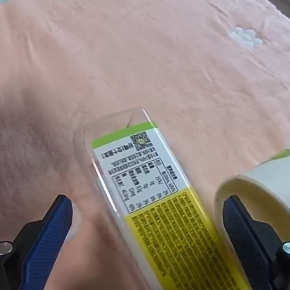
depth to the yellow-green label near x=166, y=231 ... 10 cm
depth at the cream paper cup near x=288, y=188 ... 10 cm
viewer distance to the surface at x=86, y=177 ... 16 cm
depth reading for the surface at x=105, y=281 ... 13 cm
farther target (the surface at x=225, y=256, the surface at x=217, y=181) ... the surface at x=217, y=181
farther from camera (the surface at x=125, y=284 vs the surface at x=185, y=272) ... the surface at x=125, y=284
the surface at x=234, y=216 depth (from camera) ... 10 cm
